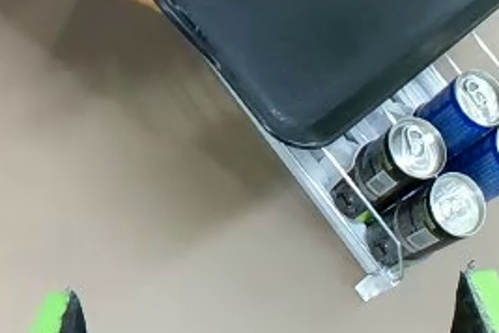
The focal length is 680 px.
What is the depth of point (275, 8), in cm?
47.8
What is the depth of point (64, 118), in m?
0.58
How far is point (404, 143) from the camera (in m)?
0.51
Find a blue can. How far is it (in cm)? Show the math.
Position in the image: (468, 109)
Edges: (445, 86), (484, 134)
Span in pixels = √((484 - 445)² + (134 - 86)²) = 62 px
Physical span ≈ 5.1 cm
Depth = focal length · physical span / span in pixels = 680 · 5.1 / 62 = 55.9 cm
